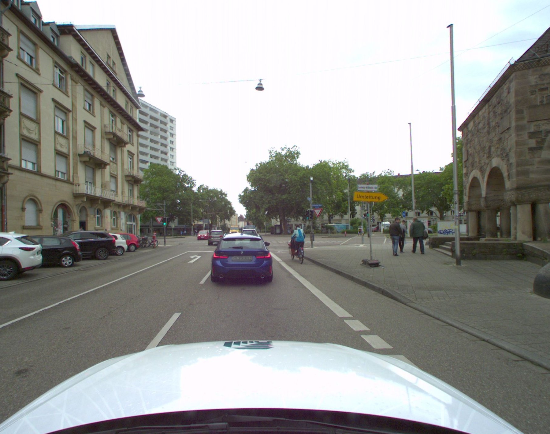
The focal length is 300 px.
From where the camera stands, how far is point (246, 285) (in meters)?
7.99

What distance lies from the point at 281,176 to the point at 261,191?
6.09 m

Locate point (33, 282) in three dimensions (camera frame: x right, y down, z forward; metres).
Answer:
(-8.40, 2.23, 9.34)

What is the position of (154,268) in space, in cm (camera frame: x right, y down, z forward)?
(-518, 218, 1205)

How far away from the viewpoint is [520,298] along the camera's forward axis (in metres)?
6.13

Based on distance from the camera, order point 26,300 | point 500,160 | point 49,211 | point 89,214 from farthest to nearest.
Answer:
point 89,214, point 49,211, point 500,160, point 26,300

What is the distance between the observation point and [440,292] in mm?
6768

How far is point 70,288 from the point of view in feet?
26.6

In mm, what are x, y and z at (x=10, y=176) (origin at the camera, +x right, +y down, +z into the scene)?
(-16254, -2445, 16600)

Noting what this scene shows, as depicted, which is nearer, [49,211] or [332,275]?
[332,275]

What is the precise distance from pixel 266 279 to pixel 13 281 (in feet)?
29.3

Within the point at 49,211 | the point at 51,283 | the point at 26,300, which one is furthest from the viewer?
the point at 49,211

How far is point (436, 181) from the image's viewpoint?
84.2 m

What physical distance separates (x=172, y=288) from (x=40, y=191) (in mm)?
18422

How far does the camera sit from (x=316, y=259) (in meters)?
14.4

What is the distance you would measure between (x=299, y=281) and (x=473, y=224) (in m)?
12.7

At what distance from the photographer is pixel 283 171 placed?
7088 cm

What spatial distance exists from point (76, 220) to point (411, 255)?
81.6 ft

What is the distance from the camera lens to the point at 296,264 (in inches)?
527

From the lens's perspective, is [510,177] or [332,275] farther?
[510,177]

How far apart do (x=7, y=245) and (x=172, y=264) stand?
613 cm

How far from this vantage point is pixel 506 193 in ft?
39.5
